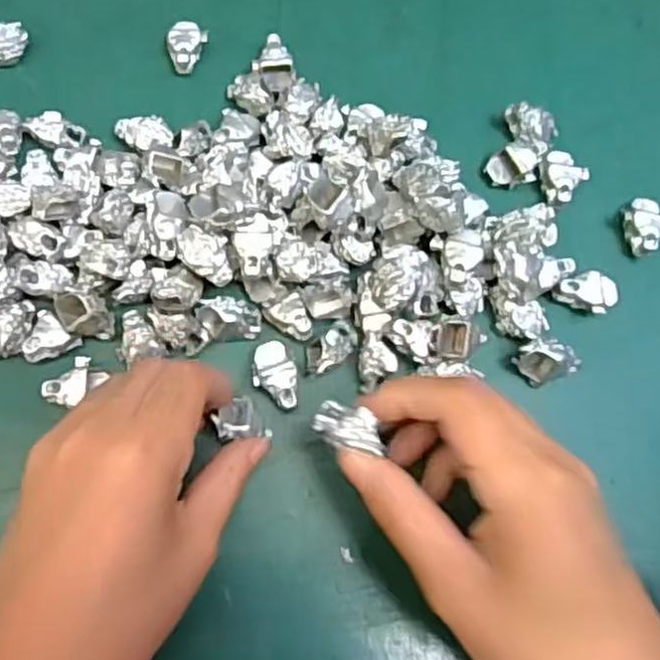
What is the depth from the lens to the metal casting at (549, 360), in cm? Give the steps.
Edges: (517, 373), (573, 349)
Real size across the view ≈ 2.3 cm
Size in the image = sqrt((573 - 517)^2 + (373 - 349)^2) = 61 px
Focal length ≈ 730 px
Depth = focal length * real size / size in the image = 730 * 2.3 / 61 = 27.5 cm
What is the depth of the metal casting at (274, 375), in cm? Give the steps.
Edges: (277, 340), (278, 407)
Real size across the view ≈ 2.5 cm
Size in the image = sqrt((278 - 277)^2 + (407 - 340)^2) = 67 px
Depth = focal length * real size / size in the image = 730 * 2.5 / 67 = 27.2 cm
